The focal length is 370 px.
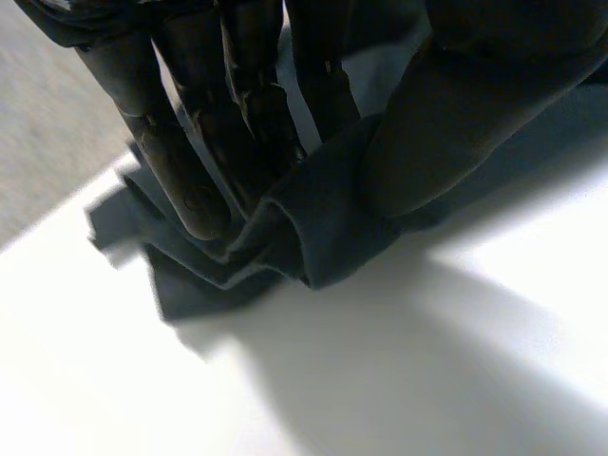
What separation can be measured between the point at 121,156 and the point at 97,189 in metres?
0.095

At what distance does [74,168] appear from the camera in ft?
1.944

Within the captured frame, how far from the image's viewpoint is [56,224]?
1.586ft

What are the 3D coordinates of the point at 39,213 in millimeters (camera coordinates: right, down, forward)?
(-419, -28, 583)

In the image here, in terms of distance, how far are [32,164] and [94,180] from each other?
0.085 m

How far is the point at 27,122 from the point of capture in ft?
1.785

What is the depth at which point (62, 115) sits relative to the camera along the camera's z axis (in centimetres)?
56.4

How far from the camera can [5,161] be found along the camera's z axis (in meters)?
0.544

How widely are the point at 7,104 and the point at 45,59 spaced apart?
8.5 centimetres

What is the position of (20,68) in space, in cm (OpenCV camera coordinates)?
(-40.3, -23.0, 52.3)

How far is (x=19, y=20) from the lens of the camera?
0.509 meters

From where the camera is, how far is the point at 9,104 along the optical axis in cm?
52.8

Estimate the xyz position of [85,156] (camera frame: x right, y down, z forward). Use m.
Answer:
(-0.353, -0.121, 0.596)

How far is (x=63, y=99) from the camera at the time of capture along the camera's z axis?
0.559 meters

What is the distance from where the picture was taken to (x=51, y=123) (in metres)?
0.560
